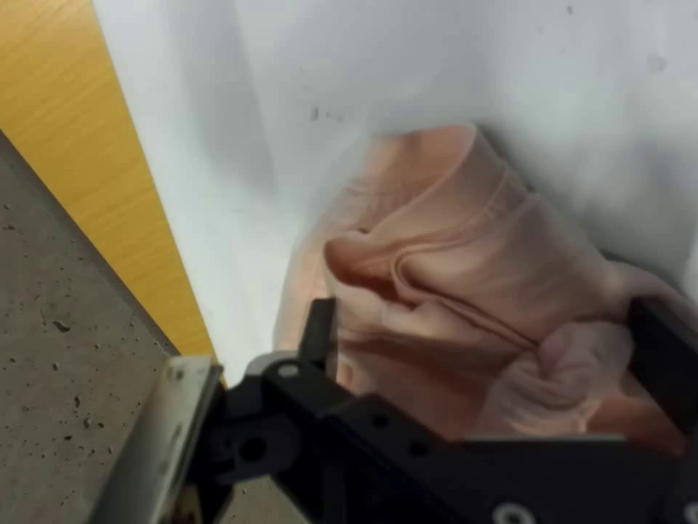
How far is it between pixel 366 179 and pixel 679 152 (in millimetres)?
88

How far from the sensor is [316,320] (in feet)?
0.462

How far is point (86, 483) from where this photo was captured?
0.343 metres

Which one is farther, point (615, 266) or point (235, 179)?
point (235, 179)

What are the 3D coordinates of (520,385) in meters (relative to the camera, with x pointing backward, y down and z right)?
(-0.144, 0.034, 0.047)

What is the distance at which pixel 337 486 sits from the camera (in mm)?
98

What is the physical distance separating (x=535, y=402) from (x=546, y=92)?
0.279 ft

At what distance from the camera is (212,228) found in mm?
185

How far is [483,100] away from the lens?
149mm

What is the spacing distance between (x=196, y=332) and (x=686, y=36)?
0.369 m

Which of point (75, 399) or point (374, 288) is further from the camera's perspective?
point (75, 399)

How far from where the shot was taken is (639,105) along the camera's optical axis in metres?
0.139

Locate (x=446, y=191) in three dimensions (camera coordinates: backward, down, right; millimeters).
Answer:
(-142, -19, 26)

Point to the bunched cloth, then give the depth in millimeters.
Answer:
[506,269], 144 millimeters

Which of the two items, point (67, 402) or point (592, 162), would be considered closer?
point (592, 162)

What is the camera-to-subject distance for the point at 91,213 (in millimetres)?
392

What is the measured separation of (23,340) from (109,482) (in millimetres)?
306

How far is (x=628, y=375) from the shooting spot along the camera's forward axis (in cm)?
14.8
